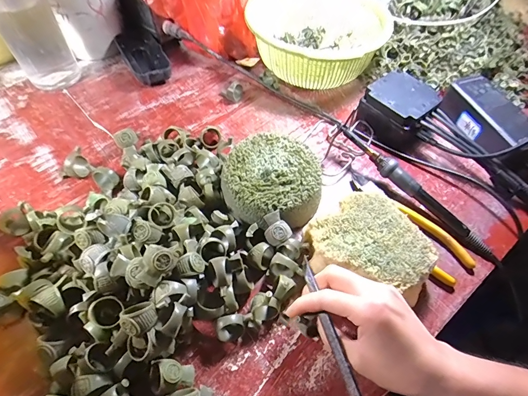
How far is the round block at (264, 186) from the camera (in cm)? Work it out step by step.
Endpoints: (220, 180), (322, 180)
True size ≈ 11.0 cm
Apparent size = 322 - 220 = 102 px
Focal length ≈ 330 px
Distance = focal length · true size / apparent size = 330 · 11.0 / 102 = 35.6 cm
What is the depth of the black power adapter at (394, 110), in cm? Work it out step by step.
Endpoints: (418, 79), (376, 140)
True size ≈ 9.7 cm
Apparent size = √((418 - 376)² + (140 - 79)²) = 74 px
Distance = focal length · true size / apparent size = 330 · 9.7 / 74 = 43.3 cm
